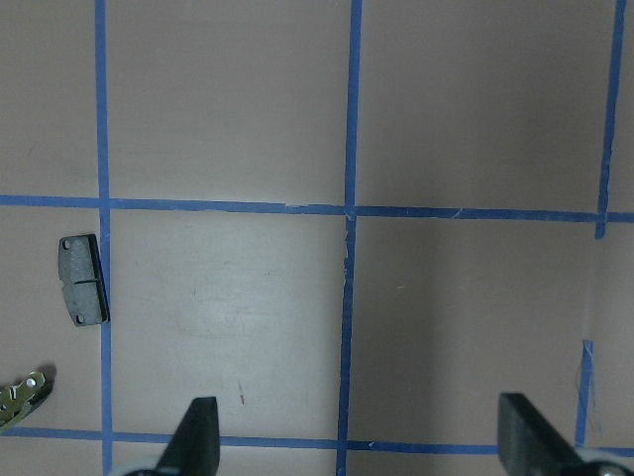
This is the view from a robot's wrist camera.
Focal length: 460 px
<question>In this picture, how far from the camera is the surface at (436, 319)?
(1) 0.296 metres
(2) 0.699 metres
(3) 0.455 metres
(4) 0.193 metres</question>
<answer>(3)</answer>
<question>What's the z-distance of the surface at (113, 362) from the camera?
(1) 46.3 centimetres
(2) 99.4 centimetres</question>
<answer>(1)</answer>
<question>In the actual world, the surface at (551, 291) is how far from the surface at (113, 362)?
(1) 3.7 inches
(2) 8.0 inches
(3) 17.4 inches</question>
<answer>(3)</answer>
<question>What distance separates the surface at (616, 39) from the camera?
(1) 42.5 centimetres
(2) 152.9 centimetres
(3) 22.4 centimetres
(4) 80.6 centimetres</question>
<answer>(1)</answer>
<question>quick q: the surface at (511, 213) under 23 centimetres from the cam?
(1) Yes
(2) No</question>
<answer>(2)</answer>
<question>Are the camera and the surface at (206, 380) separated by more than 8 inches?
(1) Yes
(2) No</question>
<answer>(1)</answer>
